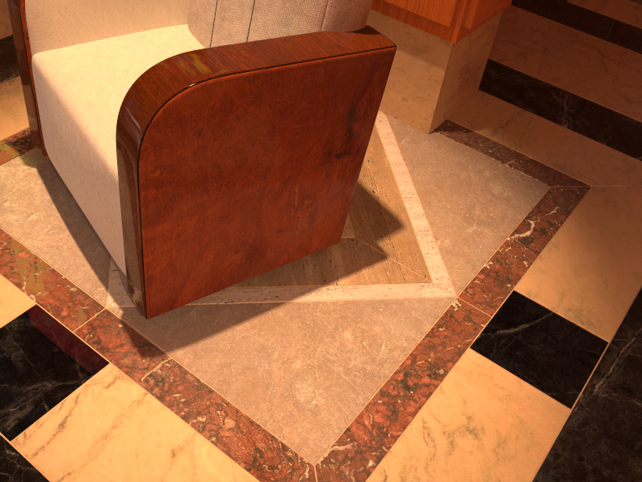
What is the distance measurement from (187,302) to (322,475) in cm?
47

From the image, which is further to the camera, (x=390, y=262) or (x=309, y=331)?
(x=390, y=262)

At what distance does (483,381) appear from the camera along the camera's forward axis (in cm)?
157

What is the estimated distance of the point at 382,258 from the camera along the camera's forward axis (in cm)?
180

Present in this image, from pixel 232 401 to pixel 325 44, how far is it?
2.40 feet

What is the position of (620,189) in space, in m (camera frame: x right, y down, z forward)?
(0.88, -0.15, 2.14)

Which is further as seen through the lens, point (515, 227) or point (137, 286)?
point (515, 227)

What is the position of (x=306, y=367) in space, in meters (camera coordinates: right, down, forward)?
(-0.03, 0.27, 1.53)

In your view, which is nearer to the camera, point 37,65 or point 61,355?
point 61,355

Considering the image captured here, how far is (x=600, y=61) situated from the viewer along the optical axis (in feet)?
8.96

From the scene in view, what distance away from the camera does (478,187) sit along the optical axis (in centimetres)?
207

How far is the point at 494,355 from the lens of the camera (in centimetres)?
162

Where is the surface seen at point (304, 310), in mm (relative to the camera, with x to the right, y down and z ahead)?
(-39, 158, 1649)

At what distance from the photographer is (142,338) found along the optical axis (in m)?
1.53

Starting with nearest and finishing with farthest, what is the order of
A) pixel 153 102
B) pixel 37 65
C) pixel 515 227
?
pixel 153 102 < pixel 37 65 < pixel 515 227

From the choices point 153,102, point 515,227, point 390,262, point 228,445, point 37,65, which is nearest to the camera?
point 153,102

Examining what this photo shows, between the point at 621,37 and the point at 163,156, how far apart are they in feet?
7.60

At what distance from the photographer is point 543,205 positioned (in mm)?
2043

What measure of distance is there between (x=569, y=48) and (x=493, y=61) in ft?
1.20

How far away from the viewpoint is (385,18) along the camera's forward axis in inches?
82.9

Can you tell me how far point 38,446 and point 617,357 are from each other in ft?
4.11

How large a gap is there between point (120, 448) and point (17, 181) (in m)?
0.85

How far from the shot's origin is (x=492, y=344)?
64.8 inches
